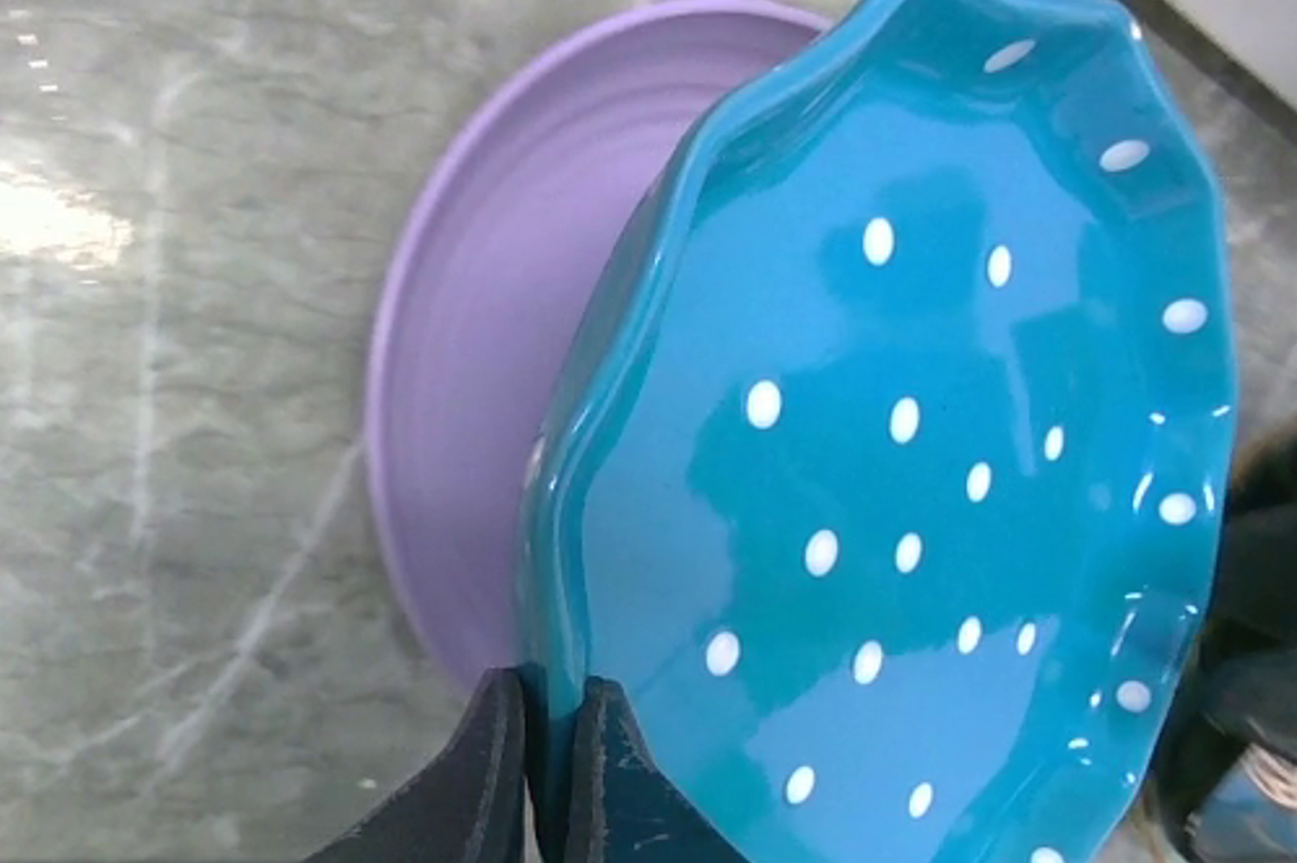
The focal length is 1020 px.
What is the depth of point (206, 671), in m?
0.230
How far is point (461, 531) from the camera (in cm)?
25.1
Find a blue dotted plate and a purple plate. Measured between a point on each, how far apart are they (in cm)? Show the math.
Blue dotted plate: pixel (877, 479), depth ≈ 18.9 cm
Purple plate: pixel (518, 219), depth ≈ 24.5 cm
Difference in the image plane ≈ 9.9 cm
Depth difference = 24.5 - 18.9 = 5.6 cm
Total distance = √(difference in the image plane² + depth difference²) = √(9.9² + 5.6²) = 11.4 cm
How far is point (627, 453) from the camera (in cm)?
15.7
